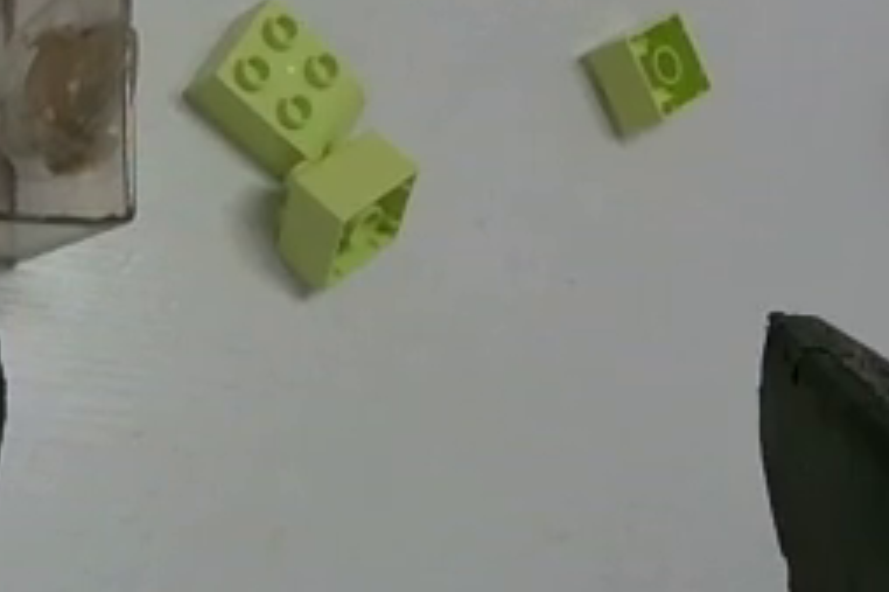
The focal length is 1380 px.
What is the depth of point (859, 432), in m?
0.114
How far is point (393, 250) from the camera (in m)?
0.416
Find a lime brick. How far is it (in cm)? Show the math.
Location: (281, 96)
Endpoints: (223, 40), (330, 146)
Apparent size = √((330 - 223)² + (146 - 40)²) = 151 px
True size ≈ 4.2 cm
Distance from the camera = focal length · true size / apparent size = 1380 · 4.2 / 151 = 38.4 cm
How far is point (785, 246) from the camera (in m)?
0.526
